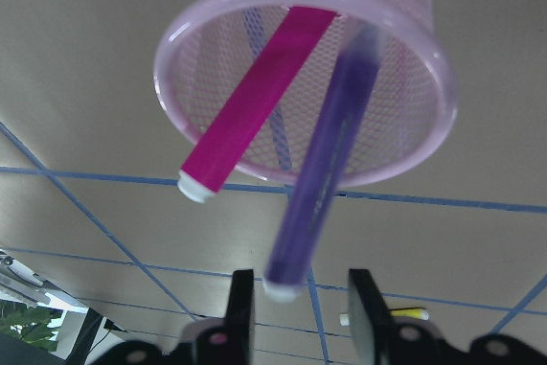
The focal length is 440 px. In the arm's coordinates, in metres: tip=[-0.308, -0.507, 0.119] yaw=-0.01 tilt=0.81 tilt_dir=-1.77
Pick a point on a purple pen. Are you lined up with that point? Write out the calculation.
Purple pen: at (353, 77)
Where the gripper would land if lowered straight down: (335, 49)
Gap right in the image ~ 0.007 m
Gap up in the image ~ 0.061 m, ignoring height (the point only appears below the landing spot because of the viewpoint)
Image right, in the arm's axes = (cos(yaw), sin(yaw)) = (cos(-0.01), sin(-0.01)) = (1.000, -0.010)
Image up, in the arm's axes = (-sin(yaw), cos(yaw)) = (0.010, 1.000)
Move = gap right * image right + gap up * image up = 0.007 * (1.000, -0.010) + 0.061 * (0.010, 1.000) = (0.008, 0.061) m
New position = tip + move = (-0.308, -0.507) + (0.008, 0.061) = (-0.300, -0.446) m
Distance to move = sqrt(0.008**2 + 0.061**2) = 0.062 m
Lined up (within 0.02 m)? 0.062 >= 0.02, so no
